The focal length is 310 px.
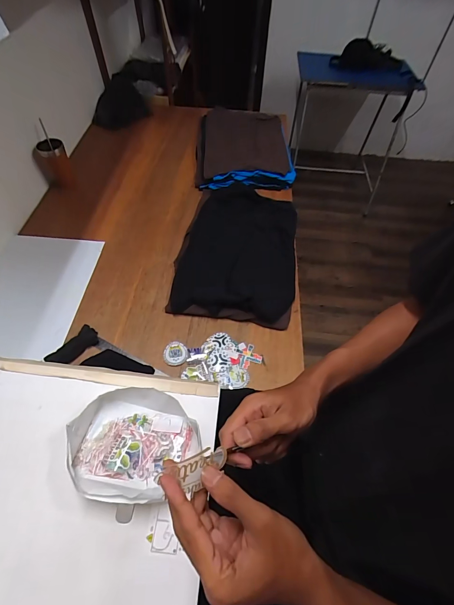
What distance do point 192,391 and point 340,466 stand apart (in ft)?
0.90

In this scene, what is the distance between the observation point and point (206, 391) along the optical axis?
0.56 meters

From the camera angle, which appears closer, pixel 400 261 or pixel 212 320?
pixel 212 320

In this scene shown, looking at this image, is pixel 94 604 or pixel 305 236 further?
pixel 305 236

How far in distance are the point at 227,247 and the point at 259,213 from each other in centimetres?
19.0

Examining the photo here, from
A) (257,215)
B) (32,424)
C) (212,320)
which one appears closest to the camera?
(32,424)

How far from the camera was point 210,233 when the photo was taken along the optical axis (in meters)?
1.03

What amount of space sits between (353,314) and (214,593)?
1.77 meters

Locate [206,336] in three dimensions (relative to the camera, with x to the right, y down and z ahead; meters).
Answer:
(-0.053, 0.089, 0.807)

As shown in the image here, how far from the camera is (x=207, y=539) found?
0.25 metres

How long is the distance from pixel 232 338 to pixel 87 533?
0.48m

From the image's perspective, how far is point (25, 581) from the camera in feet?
1.35

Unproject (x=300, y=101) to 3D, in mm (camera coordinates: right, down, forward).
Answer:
(521, -1429, 2192)

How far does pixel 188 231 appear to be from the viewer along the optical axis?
101.8cm

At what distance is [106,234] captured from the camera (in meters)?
0.98

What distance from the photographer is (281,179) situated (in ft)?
3.79

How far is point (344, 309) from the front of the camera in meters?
1.84

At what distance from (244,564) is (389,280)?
1.95 metres

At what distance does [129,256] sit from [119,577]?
2.469 feet

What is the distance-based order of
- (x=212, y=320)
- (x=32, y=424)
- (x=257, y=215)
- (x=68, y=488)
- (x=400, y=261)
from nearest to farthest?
1. (x=68, y=488)
2. (x=32, y=424)
3. (x=212, y=320)
4. (x=257, y=215)
5. (x=400, y=261)

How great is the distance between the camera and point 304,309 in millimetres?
1810

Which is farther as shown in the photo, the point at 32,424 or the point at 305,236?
the point at 305,236

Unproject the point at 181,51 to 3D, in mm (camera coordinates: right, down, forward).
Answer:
(-282, -1557, 1913)
